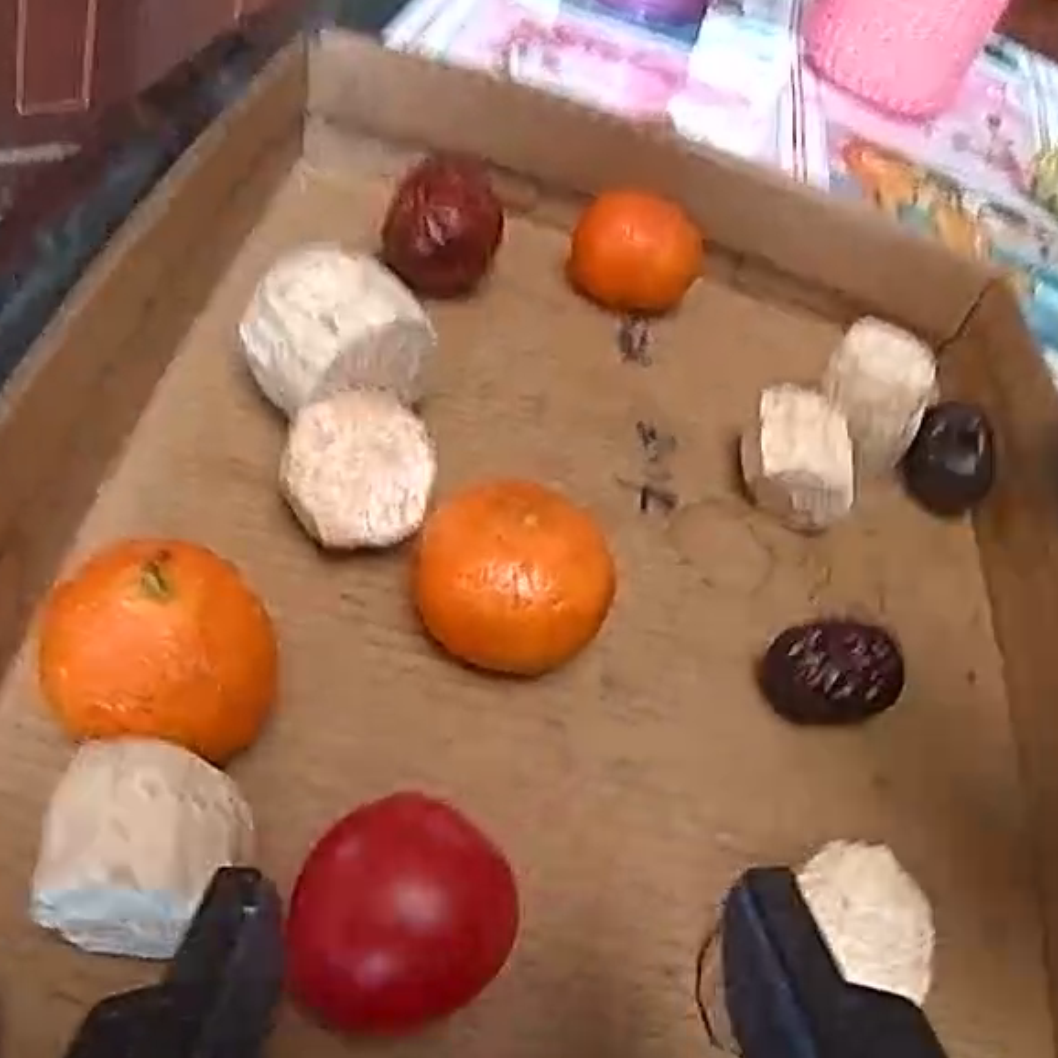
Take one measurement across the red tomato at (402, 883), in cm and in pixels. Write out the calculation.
True size ≈ 3.2 cm
Opposite edges: (402, 793), (402, 1035)
Size in the image = 1035 - 793 = 242 px
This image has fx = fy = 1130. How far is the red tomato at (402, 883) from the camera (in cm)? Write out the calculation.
Depth = focal length · true size / size in the image = 1130 · 3.2 / 242 = 14.9 cm
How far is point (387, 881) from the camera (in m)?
0.140
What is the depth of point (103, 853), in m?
0.133
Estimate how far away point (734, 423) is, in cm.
26.1
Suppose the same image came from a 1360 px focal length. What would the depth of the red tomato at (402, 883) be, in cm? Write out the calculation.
Depth = focal length · true size / size in the image = 1360 · 3.2 / 242 = 18.0 cm
